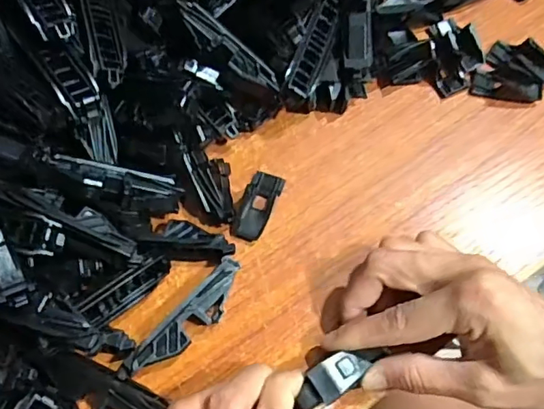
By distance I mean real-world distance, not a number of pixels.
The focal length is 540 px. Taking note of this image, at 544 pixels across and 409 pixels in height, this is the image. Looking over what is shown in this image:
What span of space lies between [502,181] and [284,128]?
5.24 inches

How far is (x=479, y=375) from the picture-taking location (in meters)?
0.234

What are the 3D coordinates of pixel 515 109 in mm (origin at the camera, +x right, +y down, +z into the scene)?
(150, -58, 336)

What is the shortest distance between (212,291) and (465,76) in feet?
0.678

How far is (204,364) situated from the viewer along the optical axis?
27.7cm

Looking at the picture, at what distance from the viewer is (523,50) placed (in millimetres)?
346

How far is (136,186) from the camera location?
27.9cm

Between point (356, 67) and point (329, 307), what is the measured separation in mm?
140

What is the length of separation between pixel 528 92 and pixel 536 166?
4.8 cm

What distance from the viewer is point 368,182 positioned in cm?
31.6

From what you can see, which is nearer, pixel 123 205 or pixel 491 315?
pixel 491 315

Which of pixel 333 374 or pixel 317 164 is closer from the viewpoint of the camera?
pixel 333 374

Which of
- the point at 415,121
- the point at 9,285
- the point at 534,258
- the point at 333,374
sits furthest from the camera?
the point at 415,121

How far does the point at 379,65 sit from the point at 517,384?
202 millimetres

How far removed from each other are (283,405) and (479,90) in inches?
8.86

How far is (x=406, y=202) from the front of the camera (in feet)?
1.026

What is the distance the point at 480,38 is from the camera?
35.0cm

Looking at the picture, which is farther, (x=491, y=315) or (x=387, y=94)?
(x=387, y=94)

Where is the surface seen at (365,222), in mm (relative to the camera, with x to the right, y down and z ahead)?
(53, 10, 308)

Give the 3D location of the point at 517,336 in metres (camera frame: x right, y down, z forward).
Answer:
(0.101, 0.054, 0.225)

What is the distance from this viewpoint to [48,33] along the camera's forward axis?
24.7 cm

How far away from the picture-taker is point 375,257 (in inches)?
10.24

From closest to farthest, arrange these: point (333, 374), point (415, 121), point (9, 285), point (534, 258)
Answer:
1. point (9, 285)
2. point (333, 374)
3. point (534, 258)
4. point (415, 121)
